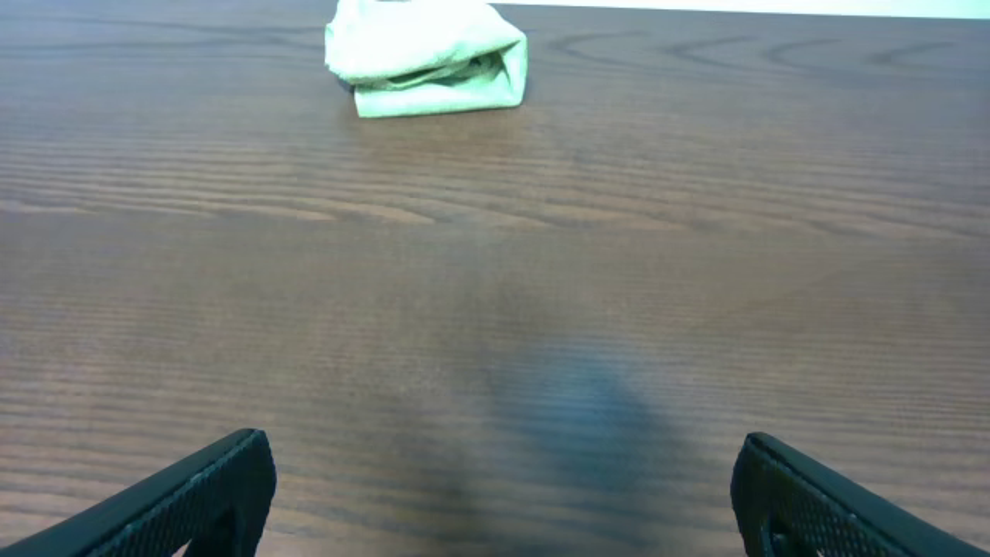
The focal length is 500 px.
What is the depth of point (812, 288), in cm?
28.5
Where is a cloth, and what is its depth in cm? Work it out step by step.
Position in the image: (427, 54)
Edge pixels: (325, 58), (526, 58)
Apparent span = 526 - 325 = 201 px
True span ~ 14.6 cm
Depth = focal length * true span / apparent span = 500 * 14.6 / 201 = 36.3 cm
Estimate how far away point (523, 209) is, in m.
0.321
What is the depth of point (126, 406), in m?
0.227
